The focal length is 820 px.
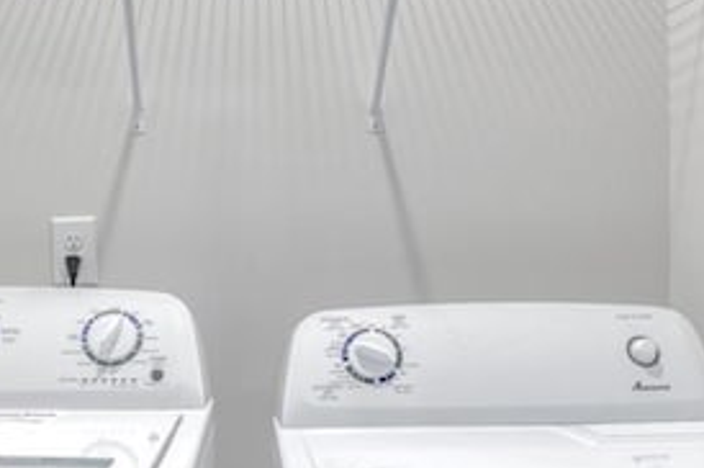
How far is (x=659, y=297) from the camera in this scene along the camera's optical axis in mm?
1793

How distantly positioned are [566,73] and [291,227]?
65 centimetres

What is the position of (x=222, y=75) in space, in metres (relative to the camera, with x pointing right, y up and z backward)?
(-0.27, 0.32, -1.68)

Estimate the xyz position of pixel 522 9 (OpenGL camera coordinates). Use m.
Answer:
(0.34, 0.45, -1.79)

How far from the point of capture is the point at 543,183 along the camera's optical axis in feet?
5.80

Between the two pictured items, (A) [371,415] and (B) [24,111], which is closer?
(A) [371,415]

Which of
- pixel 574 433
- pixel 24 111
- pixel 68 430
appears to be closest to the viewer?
pixel 68 430

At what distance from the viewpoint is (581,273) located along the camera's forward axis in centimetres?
177

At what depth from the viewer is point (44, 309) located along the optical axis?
1364mm

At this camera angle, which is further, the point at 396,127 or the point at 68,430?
the point at 396,127

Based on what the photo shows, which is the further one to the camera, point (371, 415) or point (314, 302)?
point (314, 302)

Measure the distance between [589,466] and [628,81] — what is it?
1.06 meters

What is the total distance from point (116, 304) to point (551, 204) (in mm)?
912

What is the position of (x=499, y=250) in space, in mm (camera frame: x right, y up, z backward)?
(296, -39, -1737)

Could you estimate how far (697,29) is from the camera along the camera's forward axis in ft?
5.68

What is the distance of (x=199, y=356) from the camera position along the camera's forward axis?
136cm

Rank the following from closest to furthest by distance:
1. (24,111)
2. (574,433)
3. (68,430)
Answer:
1. (68,430)
2. (574,433)
3. (24,111)

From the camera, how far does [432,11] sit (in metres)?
1.76

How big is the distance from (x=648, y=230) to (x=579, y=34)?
43 cm

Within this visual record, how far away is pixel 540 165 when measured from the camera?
5.81 feet

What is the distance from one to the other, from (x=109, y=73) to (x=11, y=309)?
0.55 meters

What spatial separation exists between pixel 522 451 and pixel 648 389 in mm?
384

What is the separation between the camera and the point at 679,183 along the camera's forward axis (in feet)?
5.84
